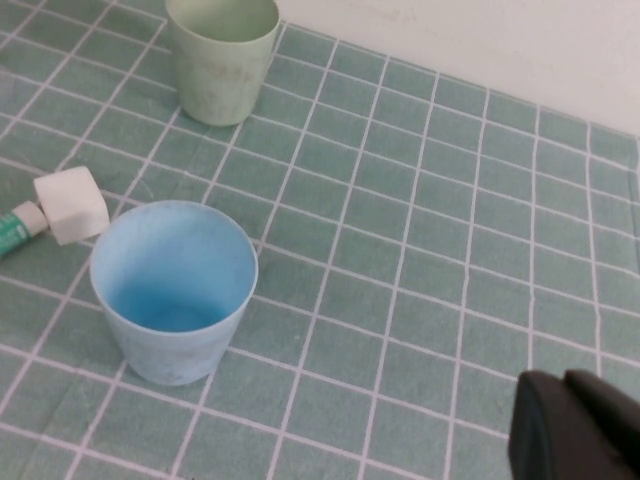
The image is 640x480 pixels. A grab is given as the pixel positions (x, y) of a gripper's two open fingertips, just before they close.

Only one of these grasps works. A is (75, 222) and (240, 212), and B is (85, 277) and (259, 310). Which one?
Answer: B

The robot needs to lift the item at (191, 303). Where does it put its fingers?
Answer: [[82, 291], [261, 297]]

